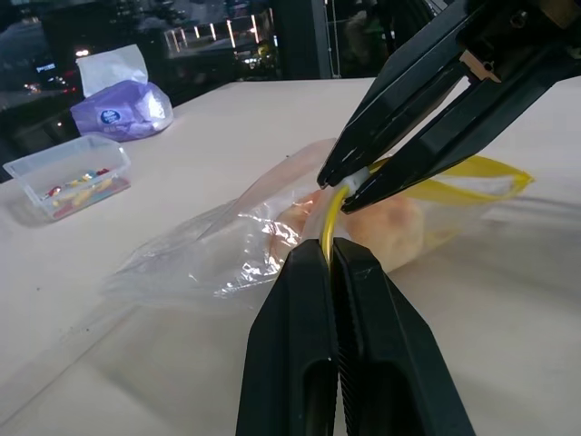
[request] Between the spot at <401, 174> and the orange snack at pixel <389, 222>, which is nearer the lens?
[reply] spot at <401, 174>
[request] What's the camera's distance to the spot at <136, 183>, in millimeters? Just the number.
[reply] 392
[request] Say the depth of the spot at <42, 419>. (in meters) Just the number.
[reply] 0.167
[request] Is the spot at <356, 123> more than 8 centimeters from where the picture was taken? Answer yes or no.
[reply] yes
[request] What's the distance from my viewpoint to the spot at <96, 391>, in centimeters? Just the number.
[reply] 17.4
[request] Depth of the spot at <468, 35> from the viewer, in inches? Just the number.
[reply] 4.2
